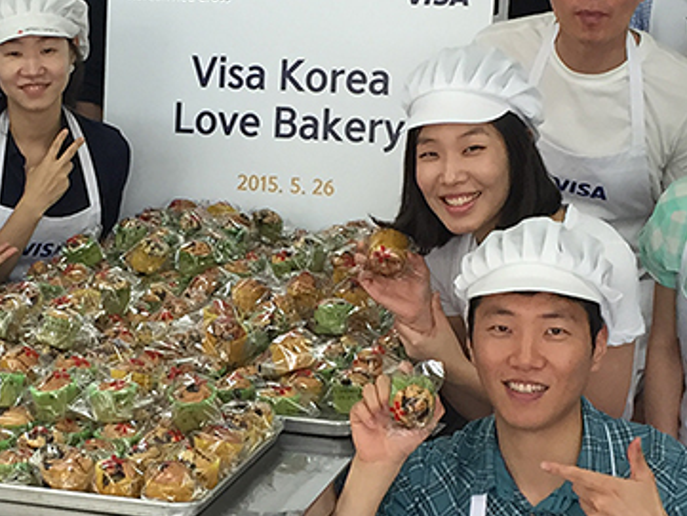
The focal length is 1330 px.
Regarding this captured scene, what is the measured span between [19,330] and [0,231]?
640 mm

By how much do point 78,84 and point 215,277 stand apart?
806 millimetres

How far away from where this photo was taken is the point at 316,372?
2.12 metres

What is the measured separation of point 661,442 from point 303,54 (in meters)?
1.39

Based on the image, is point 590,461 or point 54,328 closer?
point 590,461

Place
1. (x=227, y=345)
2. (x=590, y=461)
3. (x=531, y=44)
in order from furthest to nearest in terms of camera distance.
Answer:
1. (x=531, y=44)
2. (x=227, y=345)
3. (x=590, y=461)

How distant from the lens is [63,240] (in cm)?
294

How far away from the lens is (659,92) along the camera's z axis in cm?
270

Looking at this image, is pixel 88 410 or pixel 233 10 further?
pixel 233 10

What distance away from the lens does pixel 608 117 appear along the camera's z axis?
106 inches

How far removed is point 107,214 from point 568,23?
3.63 ft

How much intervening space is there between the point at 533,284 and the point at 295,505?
0.45m

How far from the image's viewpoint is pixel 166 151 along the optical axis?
3.07 metres

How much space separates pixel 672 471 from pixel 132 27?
1757mm

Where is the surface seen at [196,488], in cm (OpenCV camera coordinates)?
(-18, 29, 168)

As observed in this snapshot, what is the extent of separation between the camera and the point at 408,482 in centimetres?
195

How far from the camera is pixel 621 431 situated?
1.89m

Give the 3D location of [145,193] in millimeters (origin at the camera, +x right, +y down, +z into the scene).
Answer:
(-462, -151, 3092)

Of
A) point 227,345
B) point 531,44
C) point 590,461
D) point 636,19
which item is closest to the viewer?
point 590,461

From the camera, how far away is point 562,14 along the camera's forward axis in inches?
105

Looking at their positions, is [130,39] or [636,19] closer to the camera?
[130,39]

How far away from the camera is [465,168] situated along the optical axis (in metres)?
2.29

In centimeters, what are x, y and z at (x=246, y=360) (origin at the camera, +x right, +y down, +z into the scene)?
(-16, 17, 222)
